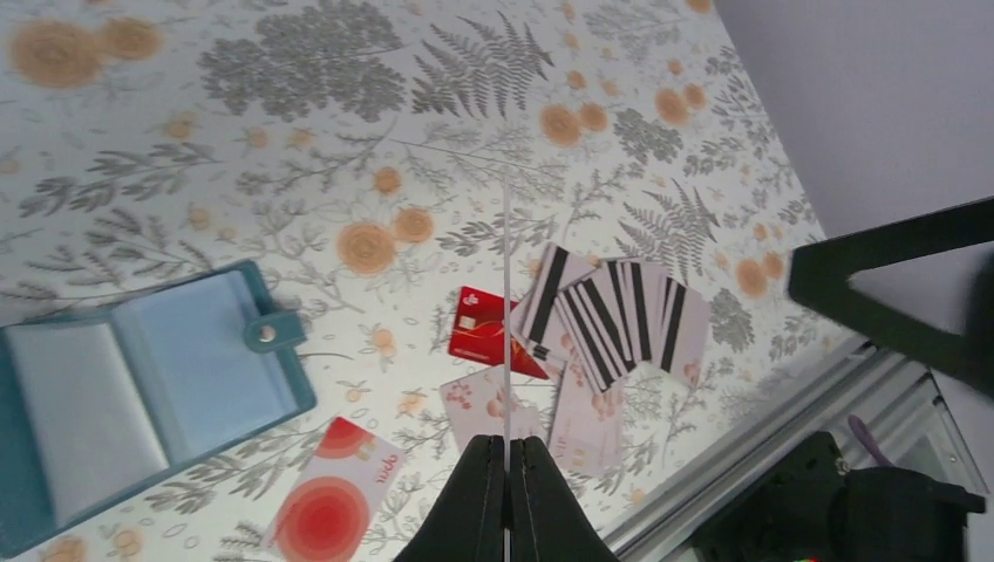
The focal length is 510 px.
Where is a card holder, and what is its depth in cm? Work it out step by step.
Position in the image: (147, 381)
Edge pixels: (87, 313), (168, 475)
Span in the image = sqrt((168 - 87)**2 + (475 - 313)**2) = 181 px
True span ~ 10.2 cm
Distance = focal length * true span / span in the image = 510 * 10.2 / 181 = 28.7 cm
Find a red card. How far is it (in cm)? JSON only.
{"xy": [474, 344], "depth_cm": 37.9}
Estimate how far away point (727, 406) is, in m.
0.47
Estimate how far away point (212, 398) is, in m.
0.29
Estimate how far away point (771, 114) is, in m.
0.60
